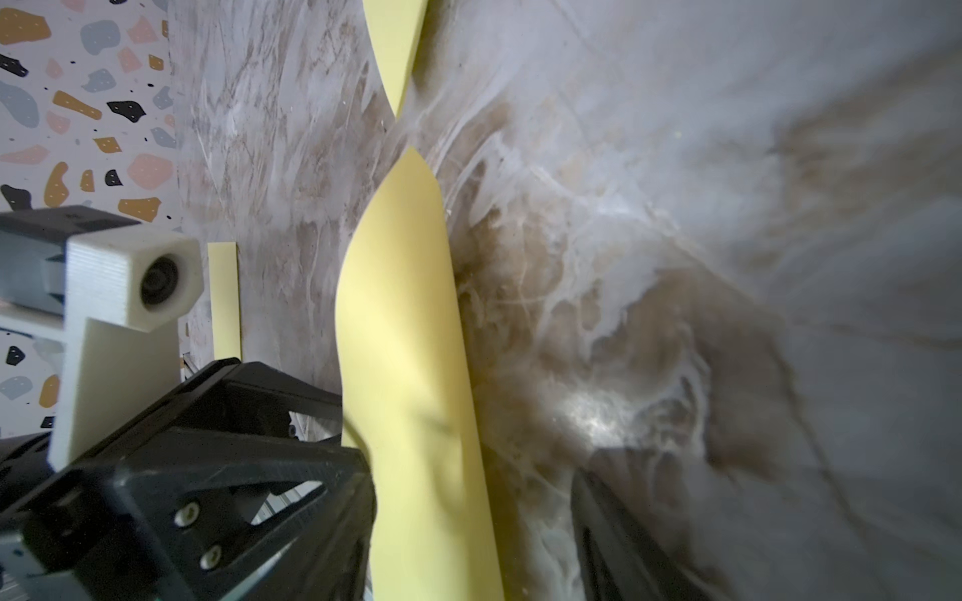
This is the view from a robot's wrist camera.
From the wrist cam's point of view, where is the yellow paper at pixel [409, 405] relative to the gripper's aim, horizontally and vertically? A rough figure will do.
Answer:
left by 23 mm, then up by 8 mm
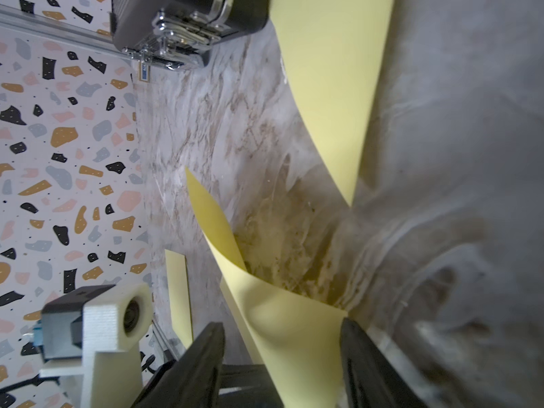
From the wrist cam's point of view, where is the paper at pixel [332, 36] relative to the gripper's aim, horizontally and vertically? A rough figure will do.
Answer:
right by 21 mm, then up by 104 mm
